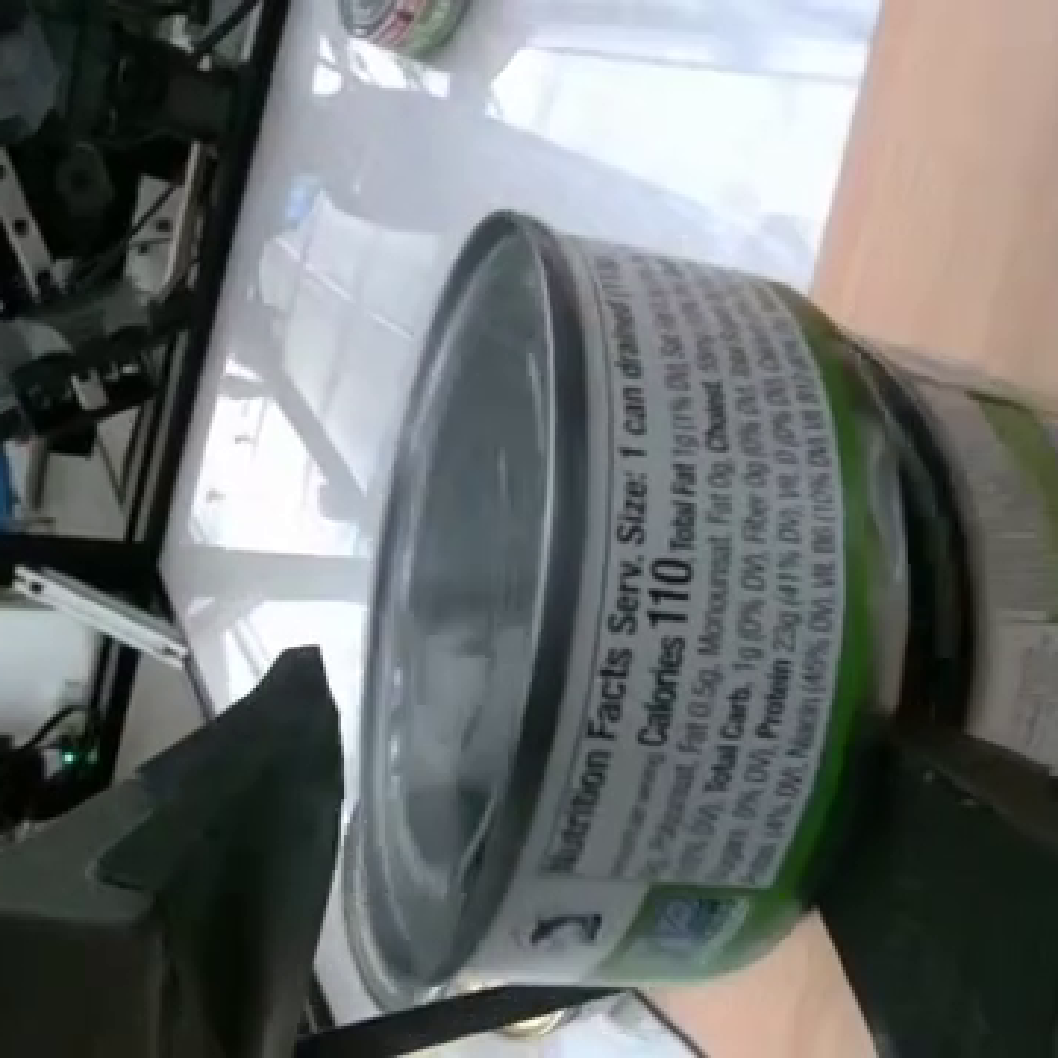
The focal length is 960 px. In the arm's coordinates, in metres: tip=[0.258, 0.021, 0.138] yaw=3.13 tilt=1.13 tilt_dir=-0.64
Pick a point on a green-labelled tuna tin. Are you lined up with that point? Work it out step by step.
Green-labelled tuna tin: pixel (642, 606)
Where the gripper would land if lowered vertically: (565, 695)
Error right in the picture ≈ 0.028 m
Error up in the picture ≈ 0.006 m
Picture right, in the arm's axes = (cos(yaw), sin(yaw)) = (cos(3.13), sin(3.13)) = (-1.000, 0.012)
Picture up, in the arm's axes = (-sin(yaw), cos(yaw)) = (-0.012, -1.000)
Move = error right × picture right + error up × picture up = 0.028 × (-1.000, 0.012) + 0.006 × (-0.012, -1.000) = (-0.028, -0.006) m
New position = tip + move = (0.258, 0.021) + (-0.028, -0.006) = (0.230, 0.015) m
Length of the move = √((-0.028)² + (-0.006)²) = 0.029 m
Lined up (within 0.02 m)? 0.029 ≥ 0.02, so no
